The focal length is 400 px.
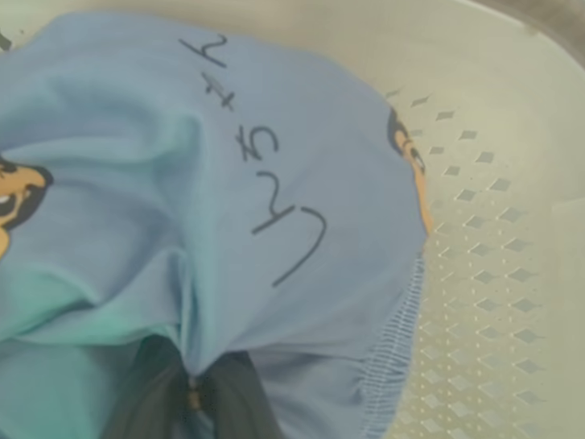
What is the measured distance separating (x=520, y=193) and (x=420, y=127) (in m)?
0.042

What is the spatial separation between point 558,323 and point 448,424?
0.066 meters

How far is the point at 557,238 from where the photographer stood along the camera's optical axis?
156 mm

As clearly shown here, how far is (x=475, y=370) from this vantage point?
0.183 metres

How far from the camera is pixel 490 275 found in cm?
17.6

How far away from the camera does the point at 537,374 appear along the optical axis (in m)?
0.165

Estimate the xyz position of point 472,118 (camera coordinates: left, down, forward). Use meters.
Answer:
(-0.058, -0.033, 0.146)

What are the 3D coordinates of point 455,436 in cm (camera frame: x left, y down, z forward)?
(-6.9, 9.4, 18.7)

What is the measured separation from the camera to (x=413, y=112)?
0.148 metres

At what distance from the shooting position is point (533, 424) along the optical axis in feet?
0.539

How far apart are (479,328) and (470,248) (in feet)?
0.110

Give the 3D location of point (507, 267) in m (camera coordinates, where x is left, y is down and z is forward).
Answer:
(-0.080, 0.019, 0.171)

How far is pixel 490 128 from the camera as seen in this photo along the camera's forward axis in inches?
5.80

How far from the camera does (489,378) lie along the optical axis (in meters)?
0.179

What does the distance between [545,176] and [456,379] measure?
0.093 meters

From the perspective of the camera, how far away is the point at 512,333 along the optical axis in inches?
6.78
